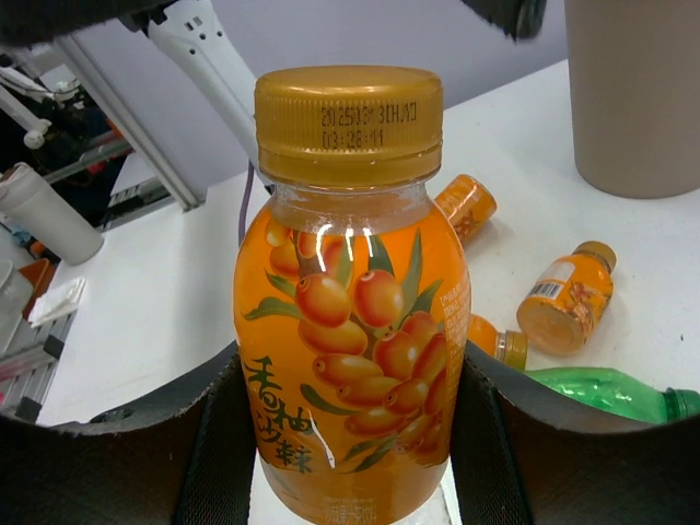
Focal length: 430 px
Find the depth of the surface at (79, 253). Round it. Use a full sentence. Judging by eye, the surface at (79, 253) is 0.81 meters from the camera.
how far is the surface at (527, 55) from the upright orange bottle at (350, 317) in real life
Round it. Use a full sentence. The 3D distance between the upright orange bottle at (350, 317) and the surface at (527, 55) comes to 0.83 meters.
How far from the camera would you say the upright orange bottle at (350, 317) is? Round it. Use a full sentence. The depth of the upright orange bottle at (350, 317) is 0.09 meters.
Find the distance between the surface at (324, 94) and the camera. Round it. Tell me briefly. The scene depth at the surface at (324, 94) is 0.08 meters.
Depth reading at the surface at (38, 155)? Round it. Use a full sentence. Relative to the camera, the surface at (38, 155) sits at a depth of 1.31 meters.
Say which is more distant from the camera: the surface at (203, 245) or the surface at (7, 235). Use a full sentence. Of the two, the surface at (203, 245) and the surface at (7, 235), the farther is the surface at (7, 235).
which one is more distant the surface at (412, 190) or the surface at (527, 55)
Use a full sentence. When the surface at (412, 190) and the surface at (527, 55) are compared by camera distance, the farther is the surface at (527, 55).
